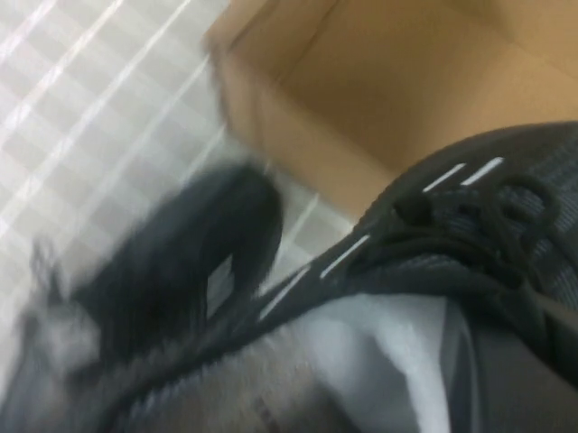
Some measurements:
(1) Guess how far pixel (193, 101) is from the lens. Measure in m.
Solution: 0.495
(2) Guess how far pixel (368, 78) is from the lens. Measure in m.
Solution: 0.476
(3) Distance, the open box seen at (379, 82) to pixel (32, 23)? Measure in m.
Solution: 0.337
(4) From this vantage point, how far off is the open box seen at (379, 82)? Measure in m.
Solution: 0.474
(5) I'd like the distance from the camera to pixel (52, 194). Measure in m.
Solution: 0.476
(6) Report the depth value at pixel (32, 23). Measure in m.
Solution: 0.529
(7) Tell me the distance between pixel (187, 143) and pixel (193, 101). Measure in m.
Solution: 0.042
